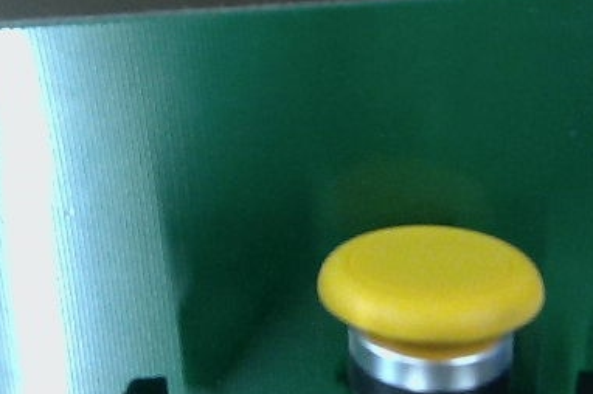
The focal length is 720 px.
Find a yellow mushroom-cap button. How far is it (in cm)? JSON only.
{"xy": [424, 287], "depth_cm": 12.7}
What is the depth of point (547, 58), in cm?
14.2
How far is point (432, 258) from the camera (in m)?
0.135
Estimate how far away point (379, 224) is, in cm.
14.9
